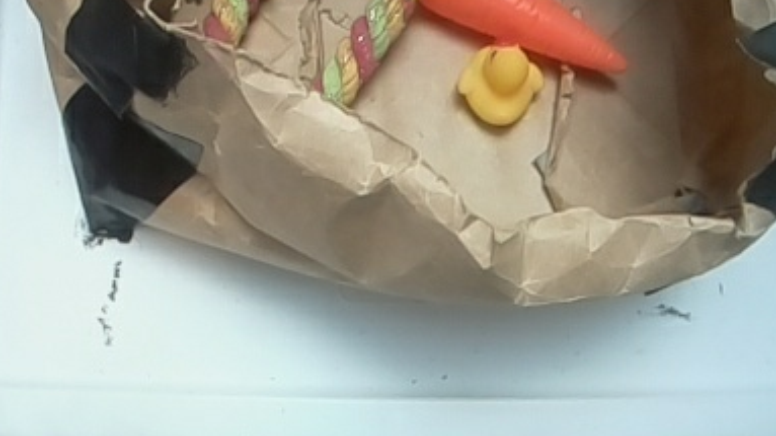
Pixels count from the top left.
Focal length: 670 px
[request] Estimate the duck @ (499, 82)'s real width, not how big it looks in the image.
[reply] Approximately 2.8 centimeters.
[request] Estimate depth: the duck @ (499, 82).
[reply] Estimated at 26.3 centimeters.
